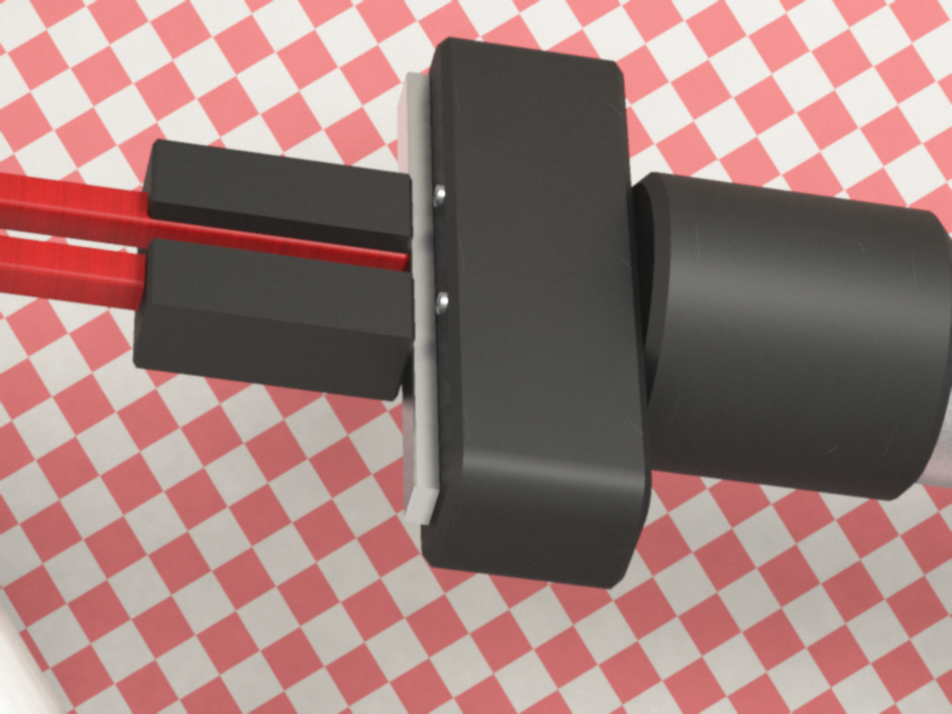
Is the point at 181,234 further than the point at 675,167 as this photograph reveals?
No

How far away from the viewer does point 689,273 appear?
972 mm

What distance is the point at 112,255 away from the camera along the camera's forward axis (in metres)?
0.973

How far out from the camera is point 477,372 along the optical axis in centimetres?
95.5

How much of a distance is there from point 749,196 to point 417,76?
0.301 ft

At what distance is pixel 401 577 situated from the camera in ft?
3.653

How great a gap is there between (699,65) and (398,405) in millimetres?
119

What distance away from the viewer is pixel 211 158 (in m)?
0.993

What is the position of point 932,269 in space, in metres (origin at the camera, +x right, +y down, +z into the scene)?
(0.103, -0.020, 0.986)

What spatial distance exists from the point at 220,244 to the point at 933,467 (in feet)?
0.559

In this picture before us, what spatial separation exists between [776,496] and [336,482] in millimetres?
113

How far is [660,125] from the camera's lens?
44.59 inches

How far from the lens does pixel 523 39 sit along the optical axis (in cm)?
113.5

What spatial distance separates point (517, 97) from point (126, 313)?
15.2 cm

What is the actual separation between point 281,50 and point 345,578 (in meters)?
0.139

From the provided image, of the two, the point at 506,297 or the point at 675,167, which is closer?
the point at 506,297

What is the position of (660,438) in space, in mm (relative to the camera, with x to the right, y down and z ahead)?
(42, 18, 982)

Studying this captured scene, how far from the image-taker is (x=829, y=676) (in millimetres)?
1113

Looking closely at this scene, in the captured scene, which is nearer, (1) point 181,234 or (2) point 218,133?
(1) point 181,234

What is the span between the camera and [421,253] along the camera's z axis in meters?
0.993

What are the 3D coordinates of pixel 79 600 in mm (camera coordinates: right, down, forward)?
(-101, 62, 1111)
